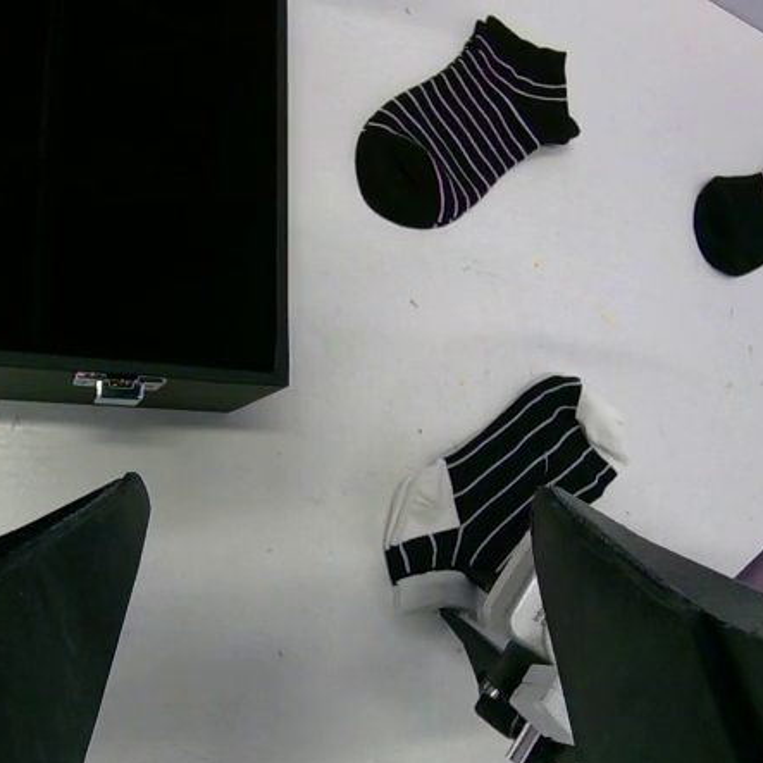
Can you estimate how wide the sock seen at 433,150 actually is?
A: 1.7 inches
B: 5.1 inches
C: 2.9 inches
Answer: C
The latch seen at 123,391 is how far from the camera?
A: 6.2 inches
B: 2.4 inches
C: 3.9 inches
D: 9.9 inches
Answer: D
